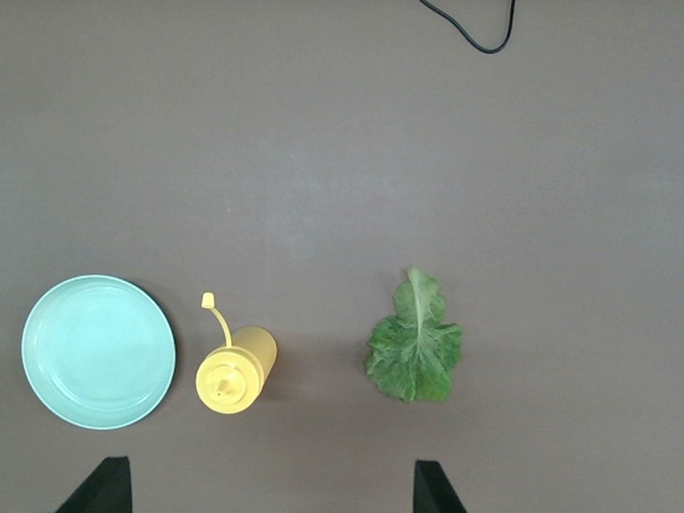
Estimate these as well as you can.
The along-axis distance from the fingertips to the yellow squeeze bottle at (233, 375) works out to 0.281 m.
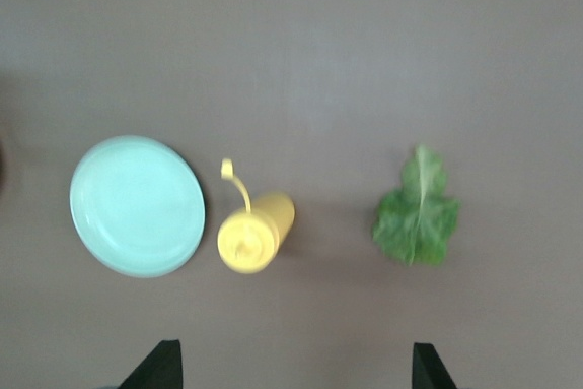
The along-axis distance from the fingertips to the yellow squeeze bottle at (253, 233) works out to 0.244 m.
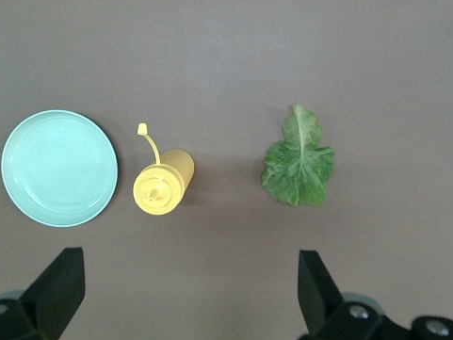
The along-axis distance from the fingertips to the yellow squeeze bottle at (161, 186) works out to 0.282 m.
